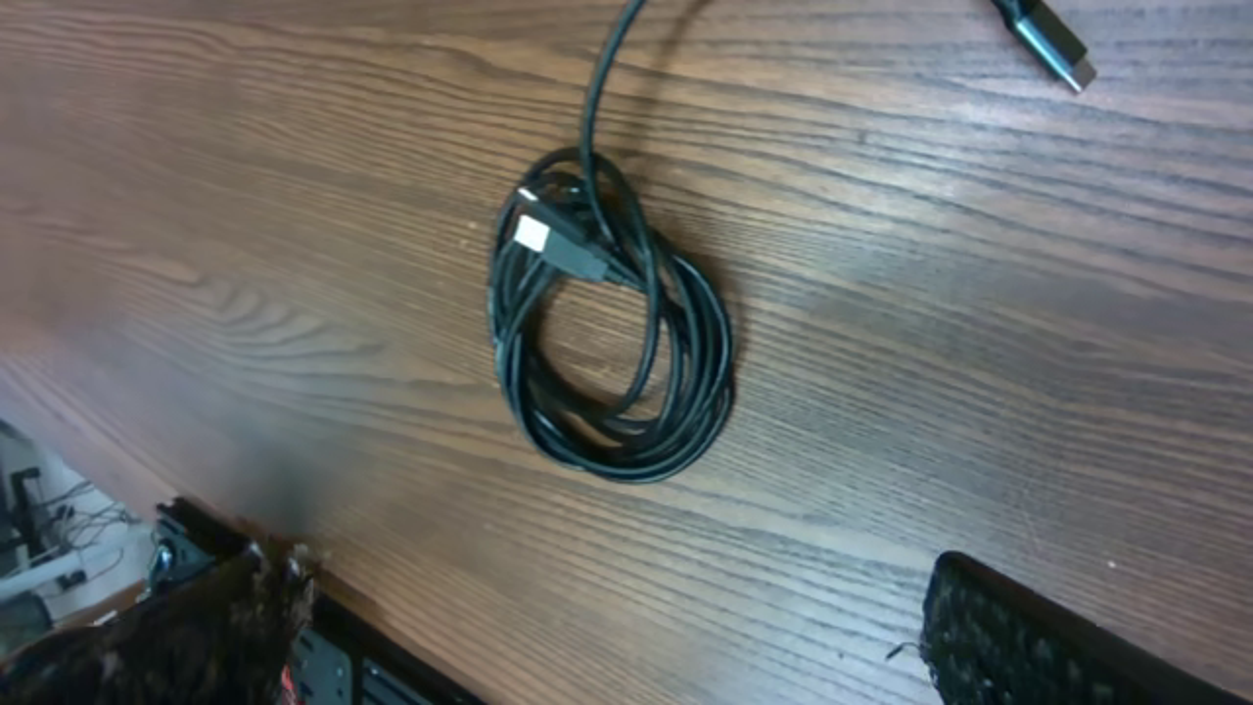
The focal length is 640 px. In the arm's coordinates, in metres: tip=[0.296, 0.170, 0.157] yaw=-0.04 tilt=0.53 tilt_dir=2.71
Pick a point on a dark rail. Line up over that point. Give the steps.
Dark rail: at (345, 657)
Spot straight below the gripper: (834, 351)
Gap right in the image ≈ -0.285 m
Gap up in the image ≈ -0.234 m
Image right, in the arm's axes = (cos(yaw), sin(yaw)) = (cos(-0.04), sin(-0.04)) = (0.999, -0.040)
Image up, in the arm's axes = (-sin(yaw), cos(yaw)) = (0.040, 0.999)
Move = gap right × image right + gap up × image up = -0.285 × (0.999, -0.040) + (-0.234) × (0.040, 0.999) = (-0.294, -0.222) m
New position = tip + move = (0.296, 0.170) + (-0.294, -0.222) = (0.002, -0.052) m
Distance to move = √((-0.294)² + (-0.222)²) = 0.368 m
Lined up already (within 0.02 m)? 0.368 ≥ 0.02, so no
